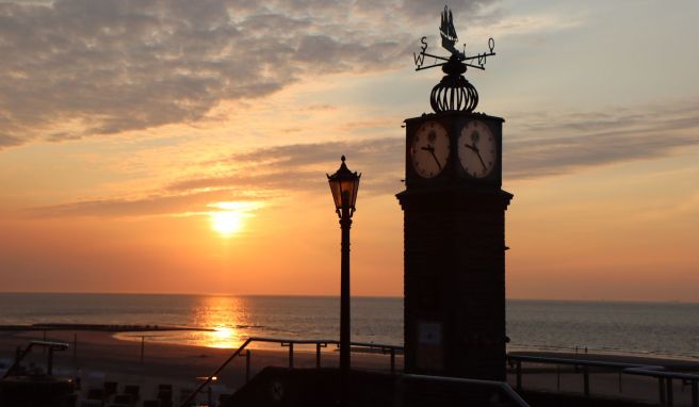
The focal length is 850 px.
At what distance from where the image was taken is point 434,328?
1302cm

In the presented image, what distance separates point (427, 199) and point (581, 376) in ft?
136

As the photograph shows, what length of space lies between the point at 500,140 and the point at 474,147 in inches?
24.2

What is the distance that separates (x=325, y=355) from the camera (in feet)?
256

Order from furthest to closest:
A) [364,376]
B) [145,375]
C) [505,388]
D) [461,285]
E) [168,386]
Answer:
[145,375] > [168,386] > [364,376] > [461,285] > [505,388]

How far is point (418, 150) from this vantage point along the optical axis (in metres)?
13.9

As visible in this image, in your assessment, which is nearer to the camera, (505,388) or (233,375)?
(505,388)

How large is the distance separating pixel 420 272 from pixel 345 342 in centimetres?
159

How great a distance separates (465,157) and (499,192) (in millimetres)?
767

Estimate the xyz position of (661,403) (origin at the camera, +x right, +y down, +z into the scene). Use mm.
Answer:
(4240, 2718, 11617)

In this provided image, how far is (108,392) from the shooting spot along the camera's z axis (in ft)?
87.7

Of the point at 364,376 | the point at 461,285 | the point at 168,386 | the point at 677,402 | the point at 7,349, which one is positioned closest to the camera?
the point at 461,285

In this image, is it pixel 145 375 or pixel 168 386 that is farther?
pixel 145 375

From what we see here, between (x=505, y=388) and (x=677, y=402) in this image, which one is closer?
(x=505, y=388)

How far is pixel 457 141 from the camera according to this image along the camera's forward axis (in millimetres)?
13367

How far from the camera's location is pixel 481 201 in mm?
13180

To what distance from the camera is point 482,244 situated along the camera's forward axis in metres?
13.1

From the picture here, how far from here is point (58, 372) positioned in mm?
40625

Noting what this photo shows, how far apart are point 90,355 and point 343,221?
213ft

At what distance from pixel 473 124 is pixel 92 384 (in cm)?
2911

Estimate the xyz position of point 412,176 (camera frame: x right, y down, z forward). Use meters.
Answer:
(1.03, -0.44, 13.86)

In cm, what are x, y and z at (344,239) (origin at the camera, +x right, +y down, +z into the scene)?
(-8, 56, 1338)

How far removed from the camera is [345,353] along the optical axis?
13008mm
